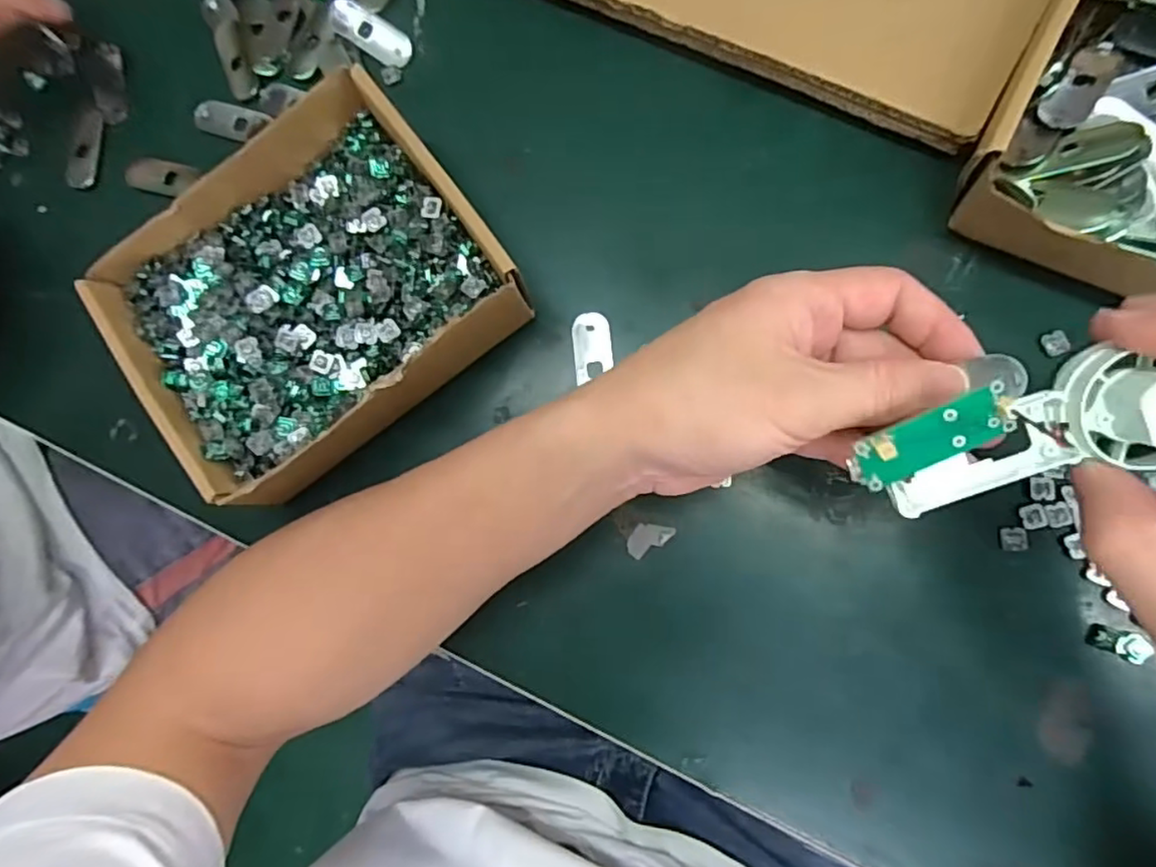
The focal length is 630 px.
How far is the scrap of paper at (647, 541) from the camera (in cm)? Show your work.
Opposite edges: (629, 554), (675, 528)
True size ≈ 2.5 cm
Size in the image = √((675 - 629)² + (554 - 528)²) = 53 px
Depth = focal length · true size / size in the image = 630 · 2.5 / 53 = 29.7 cm
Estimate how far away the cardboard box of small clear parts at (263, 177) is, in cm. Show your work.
Opposite edges: (142, 409), (452, 179)
True size ≈ 18.6 cm
Size in the image = √((452 - 142)² + (409 - 179)²) = 386 px
Depth = focal length · true size / size in the image = 630 · 18.6 / 386 = 30.4 cm
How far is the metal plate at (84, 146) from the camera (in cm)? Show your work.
Opposite edges: (92, 105), (77, 190)
True size ≈ 5.0 cm
Size in the image = √((92 - 77)² + (190 - 105)²) = 86 px
Depth = focal length · true size / size in the image = 630 · 5.0 / 86 = 36.6 cm
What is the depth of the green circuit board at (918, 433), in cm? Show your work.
Opposite edges: (850, 474), (1003, 406)
True size ≈ 5.3 cm
Size in the image = √((1003 - 850)² + (474 - 406)²) = 167 px
Depth = focal length · true size / size in the image = 630 · 5.3 / 167 = 20.0 cm
